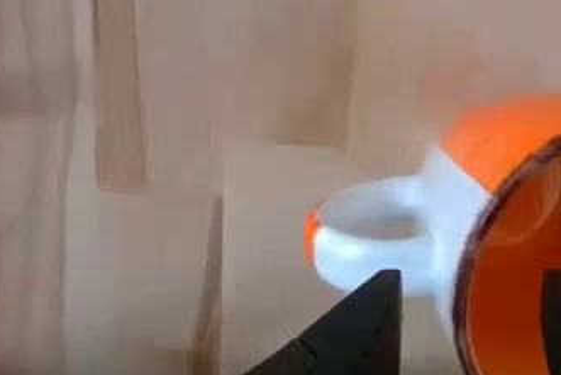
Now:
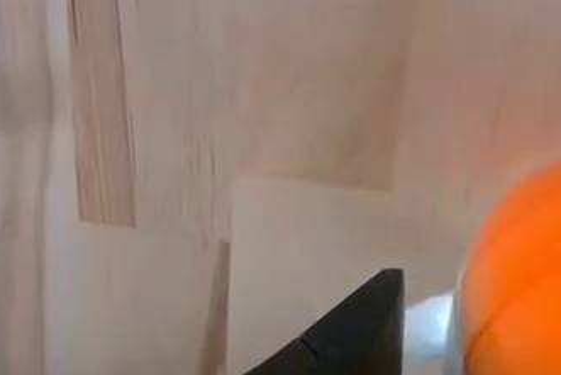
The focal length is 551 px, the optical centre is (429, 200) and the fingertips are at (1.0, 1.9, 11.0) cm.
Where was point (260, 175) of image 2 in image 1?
[245, 140]
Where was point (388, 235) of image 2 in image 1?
[346, 181]
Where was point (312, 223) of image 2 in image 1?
[288, 176]
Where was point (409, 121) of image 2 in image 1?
[358, 94]
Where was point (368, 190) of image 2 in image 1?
[329, 148]
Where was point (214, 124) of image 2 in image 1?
[210, 103]
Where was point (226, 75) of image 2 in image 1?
[218, 65]
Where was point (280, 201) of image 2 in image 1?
[262, 161]
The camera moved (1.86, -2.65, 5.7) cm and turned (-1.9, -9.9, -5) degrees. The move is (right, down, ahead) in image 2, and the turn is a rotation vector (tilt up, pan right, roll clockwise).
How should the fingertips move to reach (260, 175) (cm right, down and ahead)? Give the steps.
Same point in image 1: (245, 140)
Lens distortion: small
Corrected for the turn = (245, 140) rotated by (1.9, 9.9, 5) degrees = (352, 113)
Disparity in x = 352 − 260 = 92 px
Pixels from centre = 352 − 429 = -77 px
Depth = (focal length × move right − pixels from centre × move ahead) ÷ disparity = (551 × 1.86 − (-77) × 5.7) ÷ 92 = (1024.86 − (-438.9)) ÷ 92 = 1463.76 ÷ 92 = 15.9 cm
Right of the camera = (x − centre x) × depth ÷ focal length = (260 − 429) × 15.9 ÷ 551 = -4.9 cm
Down from the camera = (y − centre y) × depth ÷ focal length = (175 − 200) × 15.9 ÷ 551 = -0.7 cm
Offset = (right, down, depth) − fingertips = (-4.9, -0.7, 15.9) − (1.0, 1.9, 11.0) = (-5.9, -2.6, 4.9) cm
Between the fingers? no
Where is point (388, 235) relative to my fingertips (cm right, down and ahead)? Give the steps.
Same point in image 1: (346, 181)
Lens distortion: small
Corrected for the turn = (346, 181) rotated by (1.9, 9.9, 5) degrees = (444, 160)
Disparity in y = 160 − 235 = -75 px
Pixels from centre = 160 − 200 = -40 px
Depth = (focal length × move down − pixels from centre × move ahead) ÷ disparity = (551 × (-2.65) − (-40) × 5.7) ÷ (-75) = (-1460.15 − (-228)) ÷ (-75) = -1232.15 ÷ (-75) = 16.4 cm
Right of the camera = (x − centre x) × depth ÷ focal length = (388 − 429) × 16.4 ÷ 551 = -1.2 cm
Down from the camera = (y − centre y) × depth ÷ focal length = (235 − 200) × 16.4 ÷ 551 = 1.0 cm
Offset = (right, down, depth) − fingertips = (-1.2, 1.0, 16.4) − (1.0, 1.9, 11.0) = (-2.2, -0.9, 5.4) cm
Between the fingers? no
